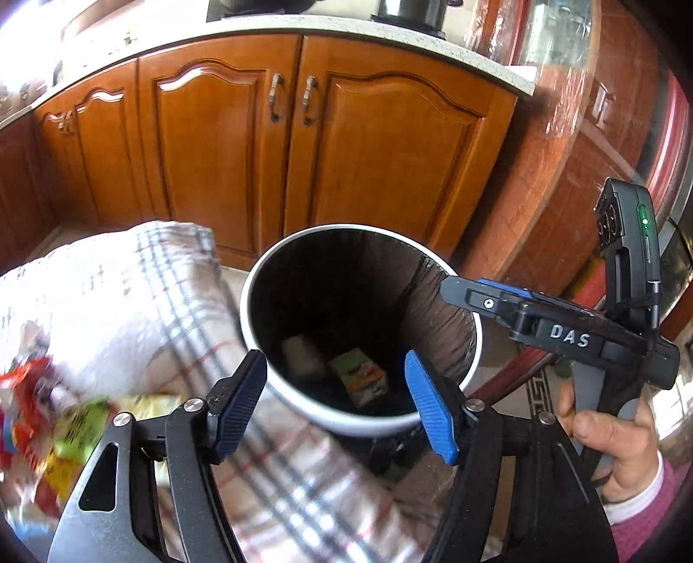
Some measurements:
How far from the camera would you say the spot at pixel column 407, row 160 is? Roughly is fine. Roughly 52 centimeters from the viewpoint.
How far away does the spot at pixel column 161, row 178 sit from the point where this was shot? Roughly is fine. 62 centimeters.
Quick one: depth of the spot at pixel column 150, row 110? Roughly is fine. 47 centimeters or so.
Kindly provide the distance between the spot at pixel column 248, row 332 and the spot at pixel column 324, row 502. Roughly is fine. The distance is about 12 centimeters.
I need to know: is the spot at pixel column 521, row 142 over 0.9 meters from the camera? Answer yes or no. No
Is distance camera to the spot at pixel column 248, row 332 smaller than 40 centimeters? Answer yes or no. Yes
